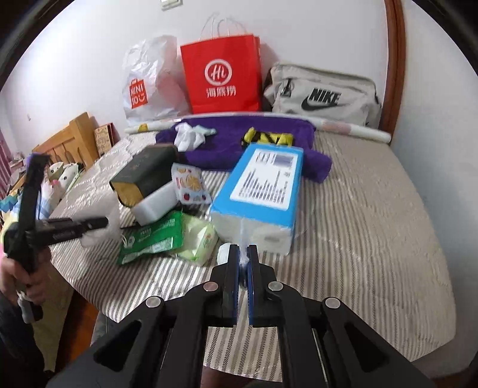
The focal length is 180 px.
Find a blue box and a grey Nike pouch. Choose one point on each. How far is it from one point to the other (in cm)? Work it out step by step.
Blue box: at (257, 197), depth ≈ 19.7 cm
Grey Nike pouch: at (302, 90), depth ≈ 42.4 cm
Offset in the image plane ≈ 34.1 cm
Depth offset = 42.4 - 19.7 = 22.7 cm
Distance = √(offset in the image plane² + depth offset²) = √(34.1² + 22.7²) = 41.0 cm
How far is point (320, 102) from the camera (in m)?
0.42
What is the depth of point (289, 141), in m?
0.36
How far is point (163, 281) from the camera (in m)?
0.19
